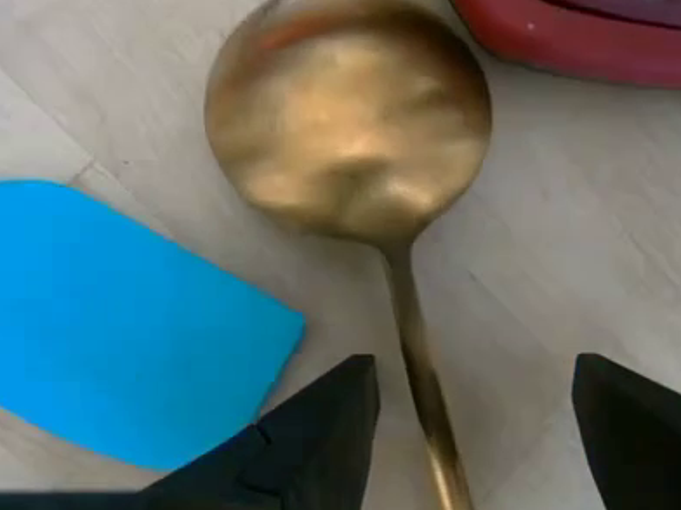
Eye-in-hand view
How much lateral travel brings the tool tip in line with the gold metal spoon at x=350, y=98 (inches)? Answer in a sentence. The arm's lateral step to align the jaws with the gold metal spoon at x=350, y=98 is 0.8in left.
